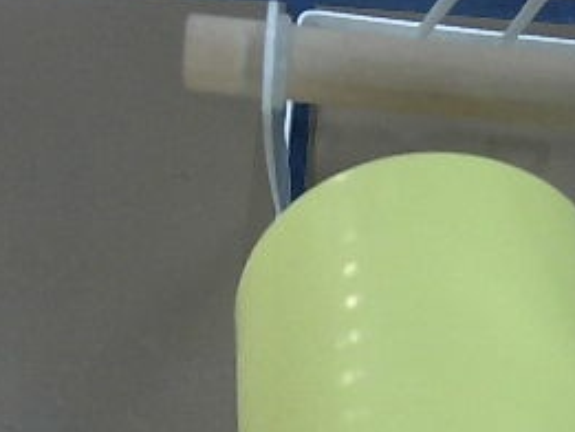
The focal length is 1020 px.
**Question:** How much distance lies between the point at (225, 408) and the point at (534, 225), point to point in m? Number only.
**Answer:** 0.202

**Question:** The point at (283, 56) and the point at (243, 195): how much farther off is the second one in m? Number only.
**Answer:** 0.175

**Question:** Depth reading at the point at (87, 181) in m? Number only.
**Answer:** 0.353

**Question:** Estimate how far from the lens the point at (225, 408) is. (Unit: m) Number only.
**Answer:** 0.340

